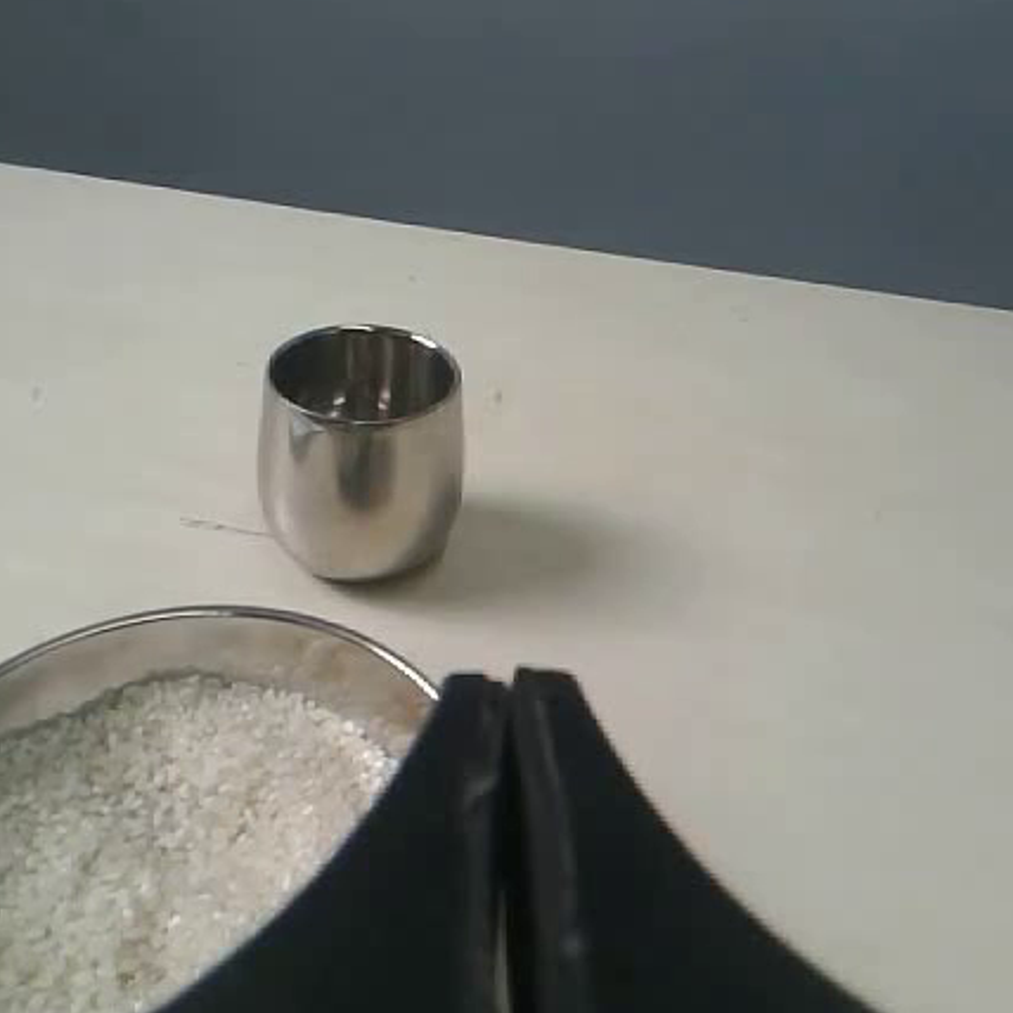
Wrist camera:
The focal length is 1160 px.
The vertical direction in the picture that takes the cup to the bowl at (308,656) is down.
For it to be horizontally centred in the picture, the bowl at (308,656) would have to travel to the right.
